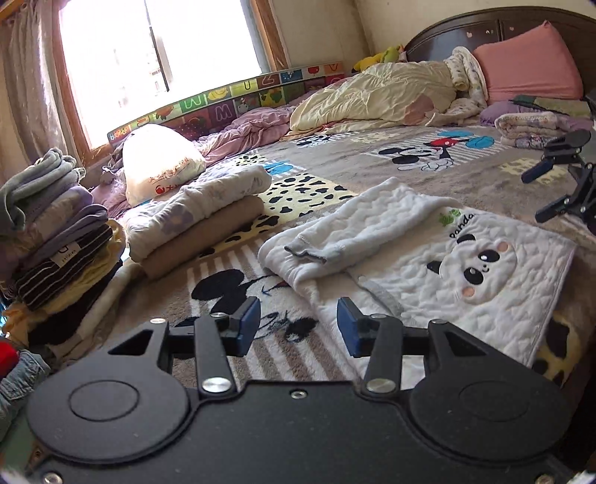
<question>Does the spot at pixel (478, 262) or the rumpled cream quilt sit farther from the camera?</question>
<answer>The rumpled cream quilt.</answer>
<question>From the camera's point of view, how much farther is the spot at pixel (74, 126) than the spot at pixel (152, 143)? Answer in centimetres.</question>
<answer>Approx. 18.9 centimeters.</answer>
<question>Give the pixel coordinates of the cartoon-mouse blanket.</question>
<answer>(373, 164)</answer>
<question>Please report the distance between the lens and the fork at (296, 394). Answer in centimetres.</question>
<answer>No fork visible.</answer>
